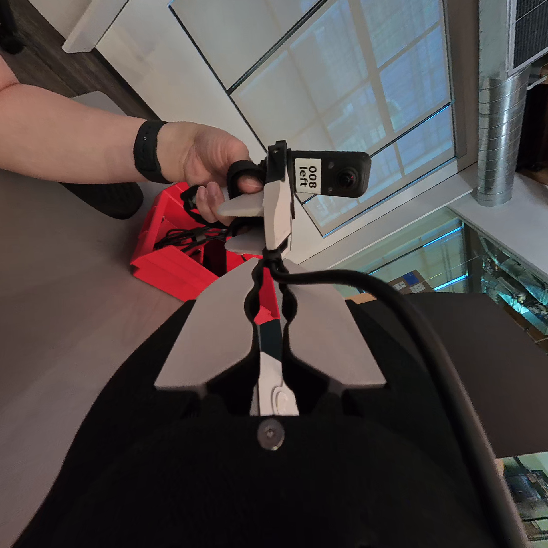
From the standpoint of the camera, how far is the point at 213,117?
2431mm

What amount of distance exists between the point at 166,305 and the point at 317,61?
2942 millimetres

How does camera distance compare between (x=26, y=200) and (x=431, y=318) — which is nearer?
(x=26, y=200)

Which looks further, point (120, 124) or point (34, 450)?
point (120, 124)

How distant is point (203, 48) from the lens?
82.80 inches

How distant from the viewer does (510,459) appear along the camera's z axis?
14.811 ft

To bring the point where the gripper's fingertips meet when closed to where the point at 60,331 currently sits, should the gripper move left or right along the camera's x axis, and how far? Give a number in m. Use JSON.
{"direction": "left", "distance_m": 0.234}

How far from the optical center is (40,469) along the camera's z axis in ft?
0.64

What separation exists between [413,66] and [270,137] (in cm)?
162.9

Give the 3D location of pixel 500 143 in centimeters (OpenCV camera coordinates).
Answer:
(224.1, -128.8, 227.2)

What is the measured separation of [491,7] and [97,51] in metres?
3.11

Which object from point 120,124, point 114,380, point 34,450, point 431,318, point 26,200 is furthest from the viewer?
point 431,318

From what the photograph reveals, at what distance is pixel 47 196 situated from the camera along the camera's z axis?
31.5cm

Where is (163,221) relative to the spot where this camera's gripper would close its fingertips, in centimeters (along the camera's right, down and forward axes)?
(-23.4, -10.5, 34.4)

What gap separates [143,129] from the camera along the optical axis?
0.24 meters

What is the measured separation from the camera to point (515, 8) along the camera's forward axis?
151.5 centimetres

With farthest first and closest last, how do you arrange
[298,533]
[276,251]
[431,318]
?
[431,318] → [276,251] → [298,533]

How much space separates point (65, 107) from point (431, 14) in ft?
11.19

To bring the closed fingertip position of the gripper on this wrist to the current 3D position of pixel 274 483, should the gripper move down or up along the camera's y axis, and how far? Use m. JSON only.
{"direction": "down", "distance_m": 0.046}

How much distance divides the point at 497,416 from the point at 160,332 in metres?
0.50

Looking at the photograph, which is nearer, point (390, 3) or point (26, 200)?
point (26, 200)

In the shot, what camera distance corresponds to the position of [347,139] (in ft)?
9.22

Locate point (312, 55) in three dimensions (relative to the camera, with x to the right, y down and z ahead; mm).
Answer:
(381, -2139, 2251)

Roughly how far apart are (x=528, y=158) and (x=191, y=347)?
439.0cm

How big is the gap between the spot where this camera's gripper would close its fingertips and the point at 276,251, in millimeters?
12

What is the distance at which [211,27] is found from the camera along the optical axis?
2.02m

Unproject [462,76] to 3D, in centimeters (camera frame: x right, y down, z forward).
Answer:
(200.2, -209.6, 244.2)
